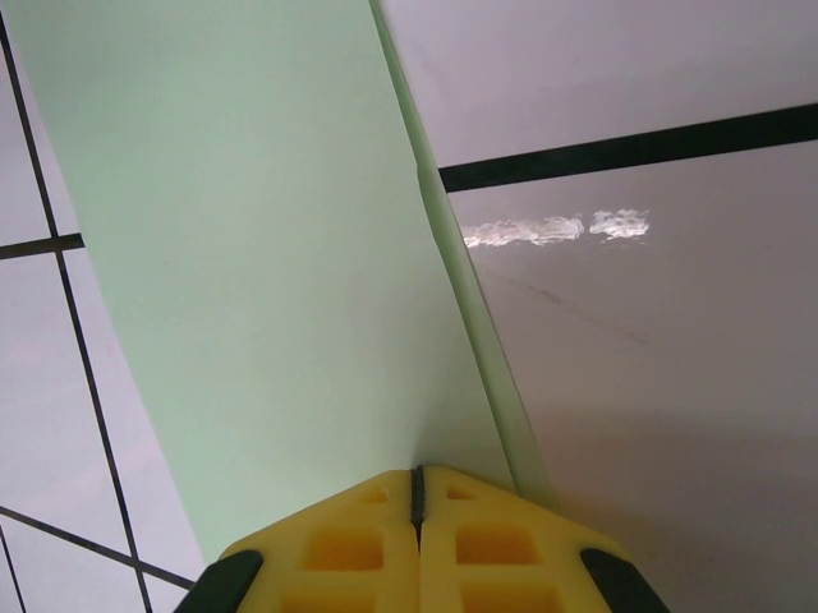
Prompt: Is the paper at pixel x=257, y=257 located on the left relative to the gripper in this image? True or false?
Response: true

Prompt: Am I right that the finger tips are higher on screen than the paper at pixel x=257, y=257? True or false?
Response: False.

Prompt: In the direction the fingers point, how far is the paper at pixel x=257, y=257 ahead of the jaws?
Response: About 1.1in, forward only.

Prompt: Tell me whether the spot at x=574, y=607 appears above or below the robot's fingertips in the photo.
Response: In the photo, the spot at x=574, y=607 is below the robot's fingertips.

